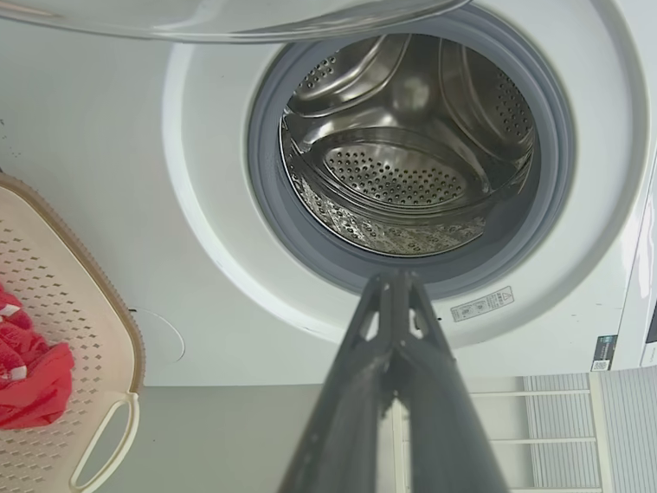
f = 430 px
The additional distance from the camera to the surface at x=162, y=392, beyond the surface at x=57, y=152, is 30.2 cm.
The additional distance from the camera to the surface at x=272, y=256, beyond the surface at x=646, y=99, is 19.7 cm.
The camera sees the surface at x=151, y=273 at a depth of 57.6 cm.
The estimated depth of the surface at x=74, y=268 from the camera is 49.4 cm.
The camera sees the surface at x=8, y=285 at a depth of 51.2 cm.
